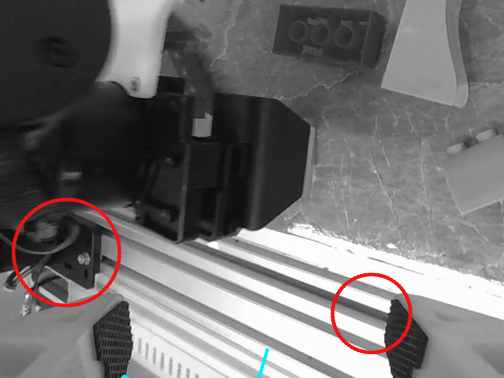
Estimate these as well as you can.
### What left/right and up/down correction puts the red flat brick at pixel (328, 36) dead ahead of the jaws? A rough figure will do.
4 cm to the right, then 2 cm up

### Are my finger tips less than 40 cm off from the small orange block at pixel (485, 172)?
yes

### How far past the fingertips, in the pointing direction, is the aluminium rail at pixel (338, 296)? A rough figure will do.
approximately 14 cm

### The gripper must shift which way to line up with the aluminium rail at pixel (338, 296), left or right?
right

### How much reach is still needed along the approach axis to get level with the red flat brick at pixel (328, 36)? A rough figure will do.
approximately 20 cm

